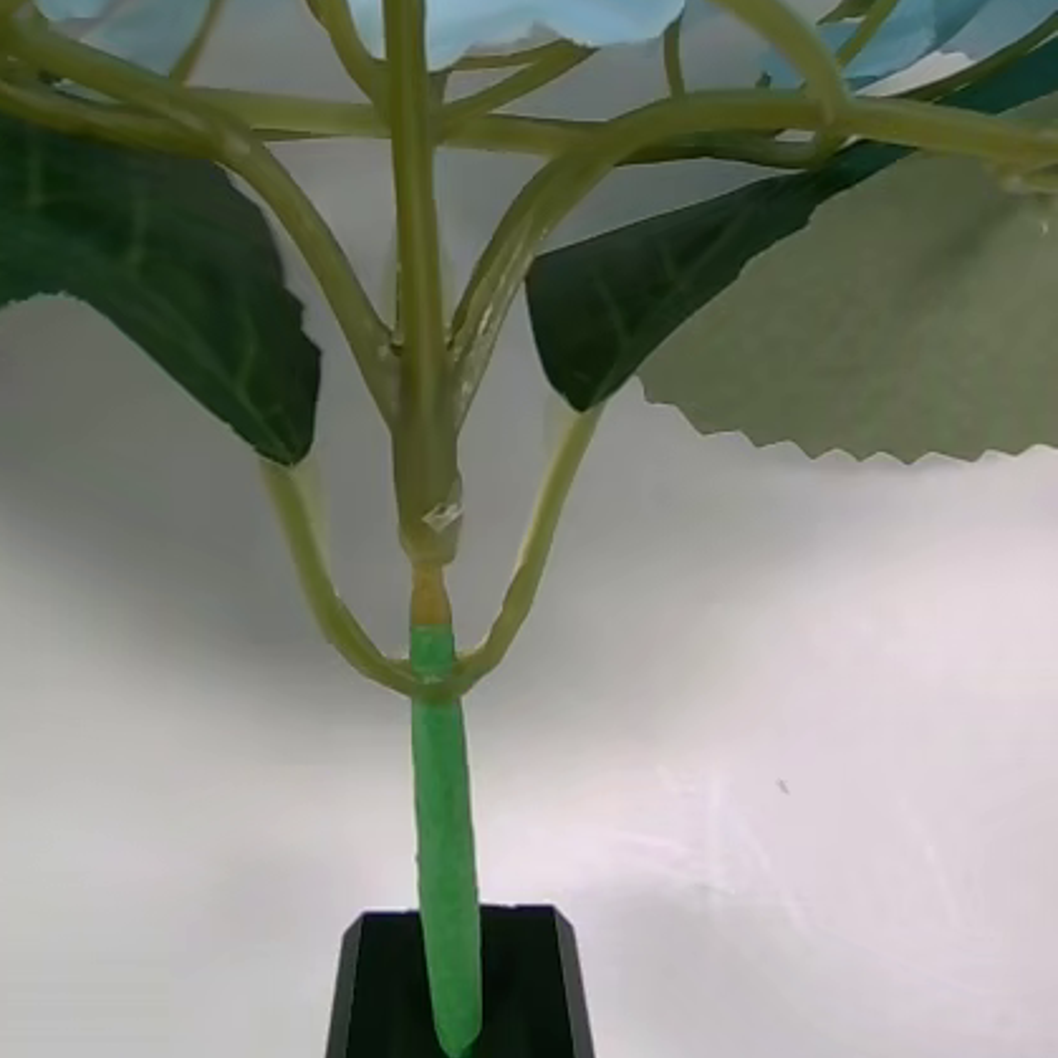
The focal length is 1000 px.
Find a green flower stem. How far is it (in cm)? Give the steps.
Pixel: (337, 624)
Edges: (263, 477), (388, 687)
Size in pixels = √((388 − 263)² + (687 − 477)²) = 244 px
Physical size ≈ 3.4 cm
Distance = focal length × physical size ÷ size in pixels = 1000 × 3.4 ÷ 244 = 13.9 cm
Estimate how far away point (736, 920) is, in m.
0.139
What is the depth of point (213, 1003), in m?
0.147
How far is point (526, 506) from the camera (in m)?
0.135
